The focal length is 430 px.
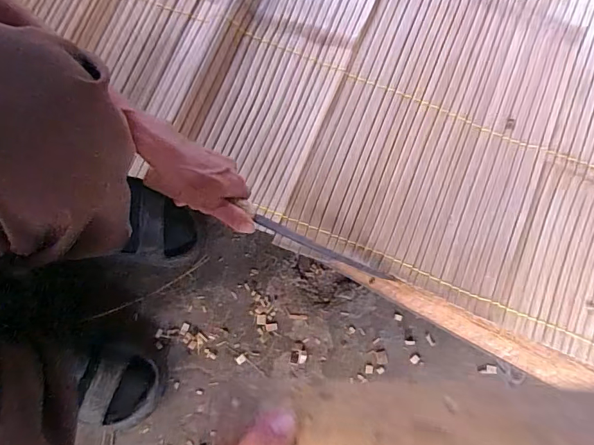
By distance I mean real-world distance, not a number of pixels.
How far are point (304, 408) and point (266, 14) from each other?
52.6cm

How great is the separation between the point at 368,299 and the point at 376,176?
170 millimetres

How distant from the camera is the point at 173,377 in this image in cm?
56.6

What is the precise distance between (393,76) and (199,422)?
0.54 metres

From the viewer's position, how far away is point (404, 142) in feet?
1.98

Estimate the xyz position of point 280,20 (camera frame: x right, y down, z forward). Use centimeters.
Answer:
(-2.4, -28.9, 60.6)

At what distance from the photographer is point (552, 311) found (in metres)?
0.56

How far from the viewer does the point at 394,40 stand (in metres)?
0.61

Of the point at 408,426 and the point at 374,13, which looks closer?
the point at 408,426

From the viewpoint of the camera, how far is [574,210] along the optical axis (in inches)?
23.16

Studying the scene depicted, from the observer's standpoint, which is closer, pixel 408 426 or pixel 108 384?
pixel 408 426

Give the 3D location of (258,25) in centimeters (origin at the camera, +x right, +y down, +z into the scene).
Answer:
(-5.5, -27.7, 59.8)

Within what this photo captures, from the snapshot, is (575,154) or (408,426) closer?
(408,426)

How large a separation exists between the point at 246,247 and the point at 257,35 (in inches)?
11.80

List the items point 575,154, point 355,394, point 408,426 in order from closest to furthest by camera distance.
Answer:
1. point 408,426
2. point 355,394
3. point 575,154

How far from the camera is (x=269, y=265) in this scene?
23.65 inches

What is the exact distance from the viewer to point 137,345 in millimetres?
552

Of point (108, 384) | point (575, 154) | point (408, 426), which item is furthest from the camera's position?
point (575, 154)

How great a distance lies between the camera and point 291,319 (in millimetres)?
589

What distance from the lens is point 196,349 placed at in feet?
1.89

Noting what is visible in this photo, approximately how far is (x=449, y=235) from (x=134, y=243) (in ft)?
1.38

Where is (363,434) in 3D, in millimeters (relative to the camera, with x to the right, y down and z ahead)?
(38, 122, 253)

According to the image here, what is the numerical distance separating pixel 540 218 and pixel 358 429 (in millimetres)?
459
